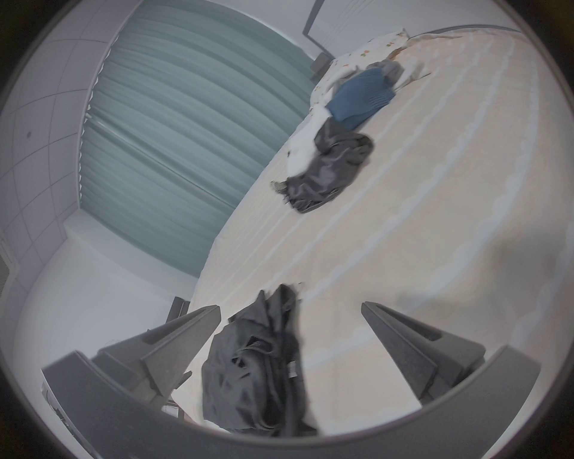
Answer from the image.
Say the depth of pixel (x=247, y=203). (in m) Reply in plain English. I'd estimate 0.985 m.
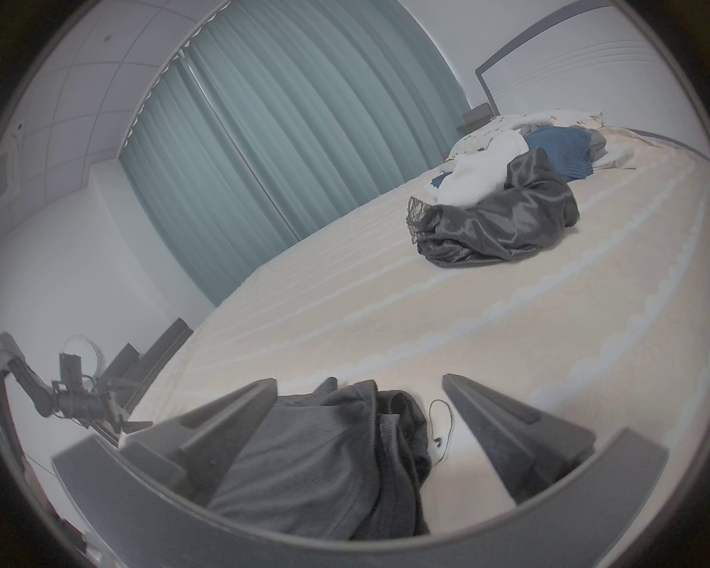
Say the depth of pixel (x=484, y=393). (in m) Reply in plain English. I'd estimate 0.064 m.
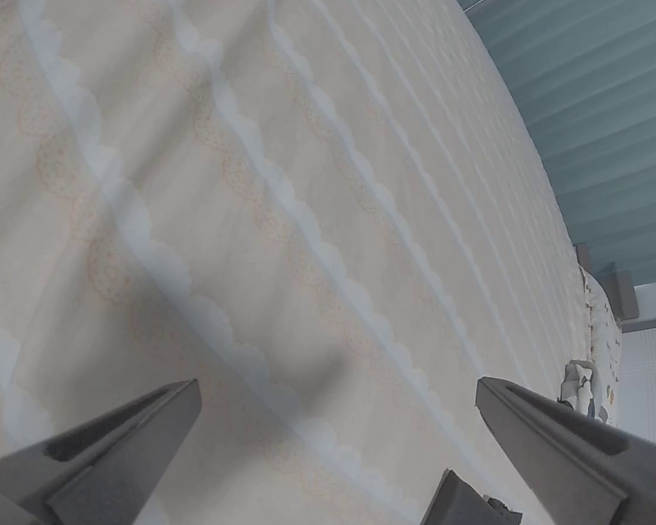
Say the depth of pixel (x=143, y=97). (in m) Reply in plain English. I'd estimate 0.115 m.
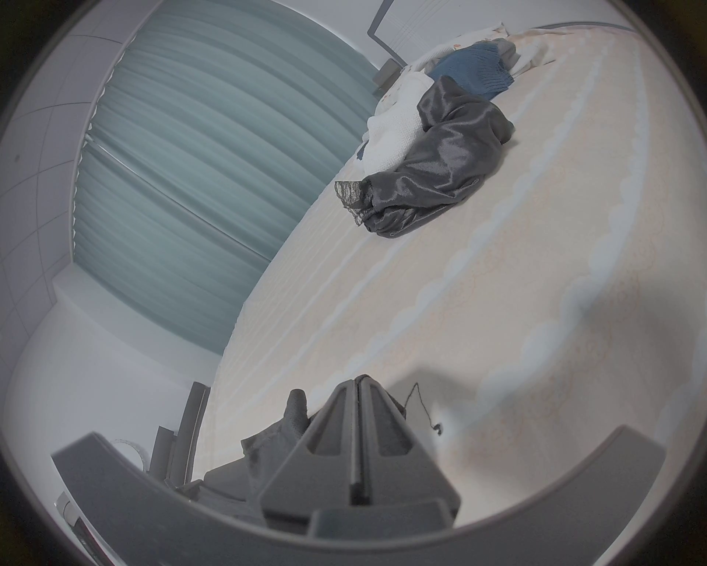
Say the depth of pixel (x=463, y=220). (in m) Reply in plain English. I'd estimate 0.142 m.
